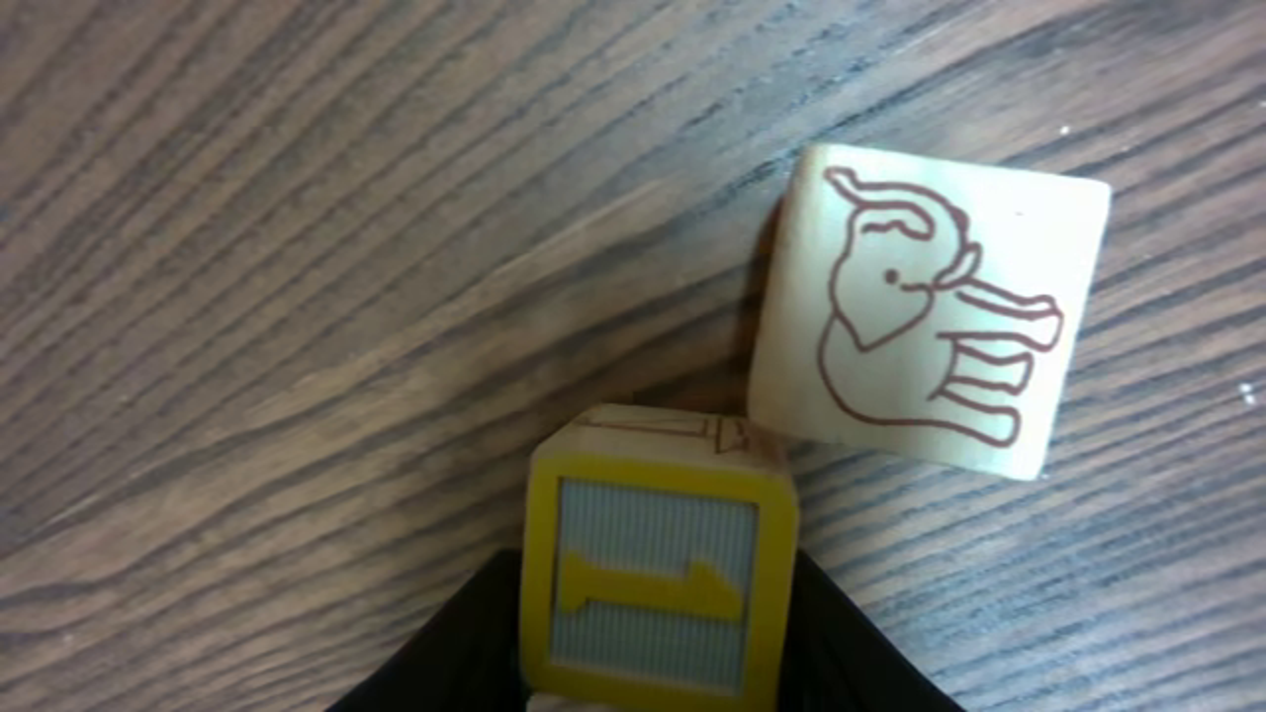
What gripper opening do I need for the pale wooden cube located at (930,279) in inches? A rough figure will do.
Answer: 1 inch
Camera-to-yellow-edged cube located at (661,493) range?
(A) 9 inches (B) 3 inches (C) 5 inches
Answer: B
